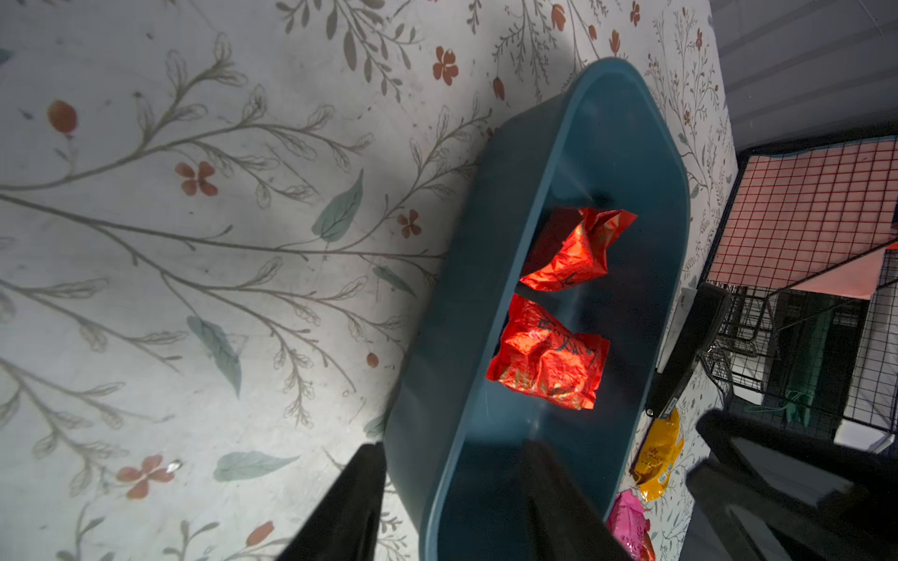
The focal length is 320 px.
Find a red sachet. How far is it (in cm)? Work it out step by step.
Position in the image: (547, 363)
Opposite edges: (538, 396), (562, 325)
Apparent span = sqrt((562 - 538)^2 + (396 - 325)^2) = 75 px
True span: about 4.5 cm
Depth = focal length * true span / apparent span = 320 * 4.5 / 75 = 19.2 cm
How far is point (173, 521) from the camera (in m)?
0.122
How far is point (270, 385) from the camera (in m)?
0.136
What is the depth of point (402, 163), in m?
0.158
